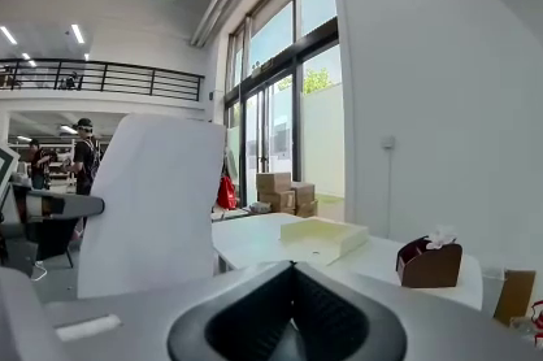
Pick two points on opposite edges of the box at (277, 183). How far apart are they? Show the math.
Physical size ≈ 30.4 cm
Endpoints: (256, 183), (290, 183)
Size in the image = 290 - 256 = 34 px
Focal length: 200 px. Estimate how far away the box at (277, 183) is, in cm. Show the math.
Distance from the camera = focal length * physical size / size in the image = 200 * 30.4 / 34 = 178.8 cm
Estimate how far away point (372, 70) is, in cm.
136.5
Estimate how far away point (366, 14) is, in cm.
134.5
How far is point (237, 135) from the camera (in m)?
3.921
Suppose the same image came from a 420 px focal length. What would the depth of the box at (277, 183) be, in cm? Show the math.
Distance from the camera = focal length * physical size / size in the image = 420 * 30.4 / 34 = 375.5 cm
